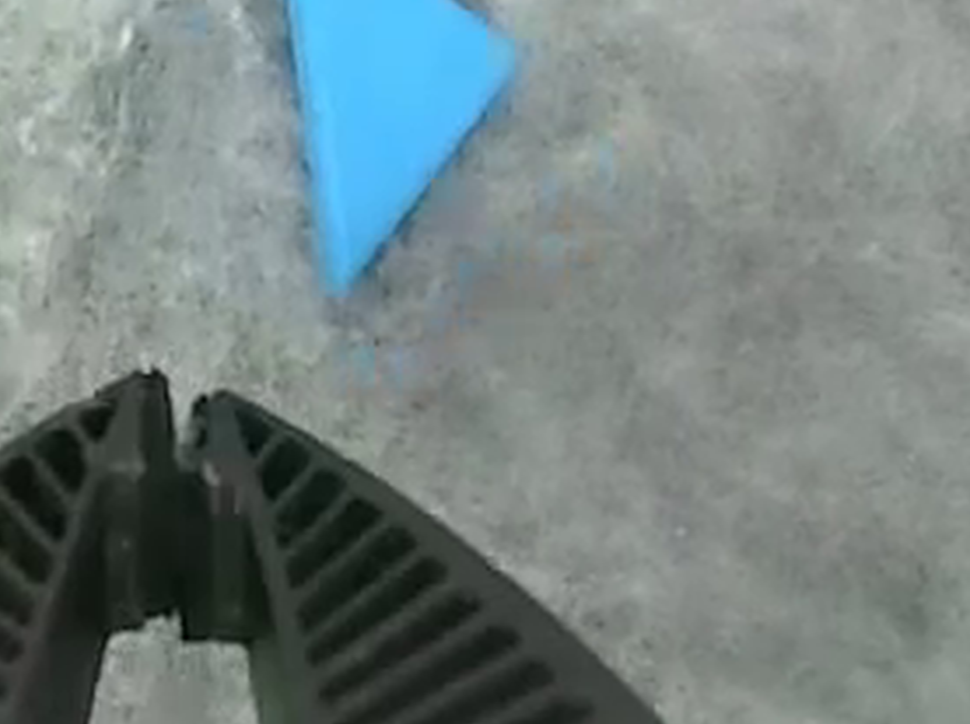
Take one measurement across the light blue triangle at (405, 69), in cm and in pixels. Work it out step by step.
Physical size ≈ 2.4 cm
Edge pixels: (300, 82), (512, 57)
Size in pixels = √((512 − 300)² + (82 − 57)²) = 213 px
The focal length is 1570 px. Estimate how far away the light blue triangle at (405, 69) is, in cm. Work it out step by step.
Distance = focal length × physical size ÷ size in pixels = 1570 × 2.4 ÷ 213 = 17.7 cm
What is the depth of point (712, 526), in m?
0.18
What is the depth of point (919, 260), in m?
0.19
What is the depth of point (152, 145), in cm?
18.0
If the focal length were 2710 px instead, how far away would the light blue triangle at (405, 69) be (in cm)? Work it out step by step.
Distance = focal length × physical size ÷ size in pixels = 2710 × 2.4 ÷ 213 = 30.5 cm
